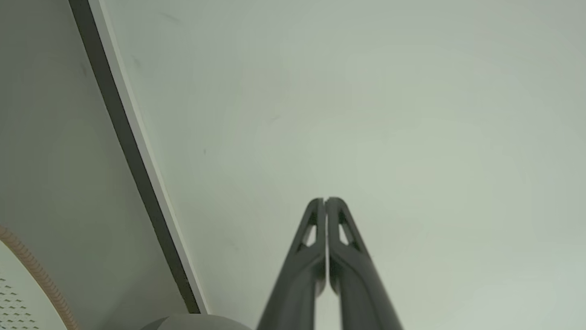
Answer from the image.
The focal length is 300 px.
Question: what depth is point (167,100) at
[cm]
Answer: Approximately 66.8 cm.

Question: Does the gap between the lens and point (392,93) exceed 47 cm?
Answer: Yep.

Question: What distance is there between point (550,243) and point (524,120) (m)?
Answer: Approximately 0.376 m.

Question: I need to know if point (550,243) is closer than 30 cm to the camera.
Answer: Nope.

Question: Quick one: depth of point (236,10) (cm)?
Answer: Approximately 57.3 cm.

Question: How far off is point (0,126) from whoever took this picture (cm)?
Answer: Approximately 47.0 cm.

